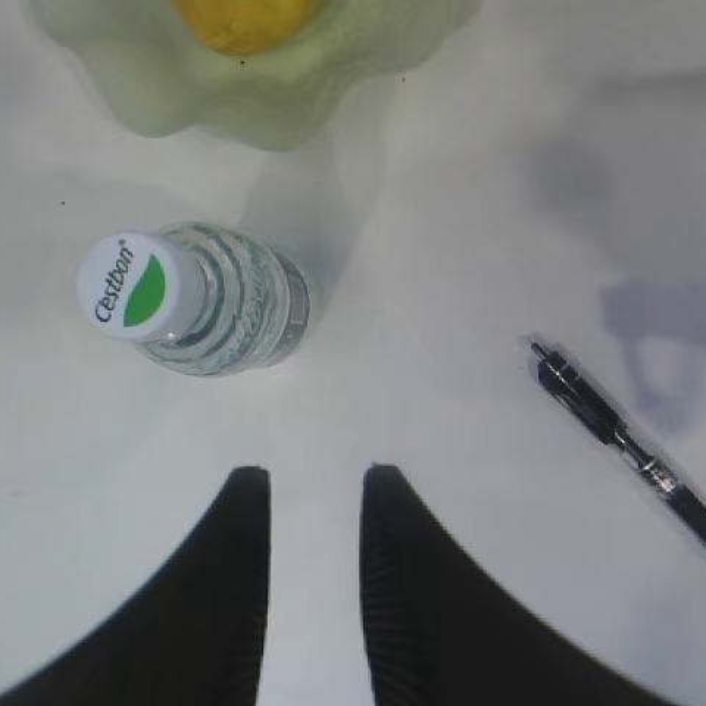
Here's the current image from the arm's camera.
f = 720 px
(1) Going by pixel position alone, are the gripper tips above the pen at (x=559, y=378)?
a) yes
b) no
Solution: b)
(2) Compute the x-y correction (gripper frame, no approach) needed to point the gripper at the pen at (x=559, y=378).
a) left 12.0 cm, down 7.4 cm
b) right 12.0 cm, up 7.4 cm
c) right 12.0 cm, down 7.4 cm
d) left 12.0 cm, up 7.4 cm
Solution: c)
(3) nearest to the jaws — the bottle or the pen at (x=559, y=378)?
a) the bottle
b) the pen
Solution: a)
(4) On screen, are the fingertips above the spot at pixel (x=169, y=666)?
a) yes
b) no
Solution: a)
